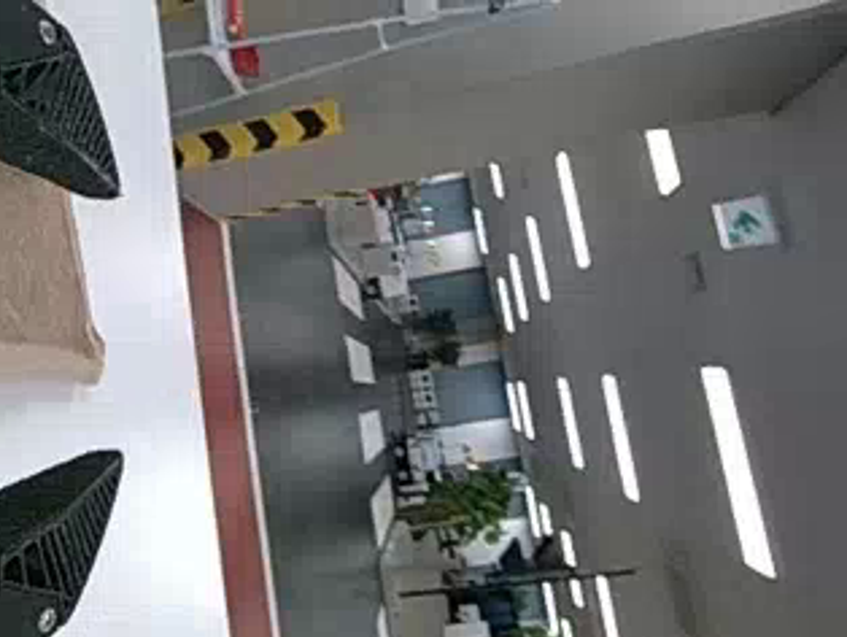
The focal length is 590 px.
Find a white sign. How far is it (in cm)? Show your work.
Pixel: (745, 219)
Opposite edges: (742, 201), (751, 246)
Span in the image = √((751 - 742)² + (246 - 201)²) = 46 px
Actual span ≈ 21.8 cm
Distance from the camera = focal length · actual span / span in the image = 590 · 21.8 / 46 = 279.6 cm
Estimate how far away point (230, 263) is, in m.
3.274
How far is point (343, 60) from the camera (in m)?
2.066
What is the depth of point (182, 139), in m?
2.258
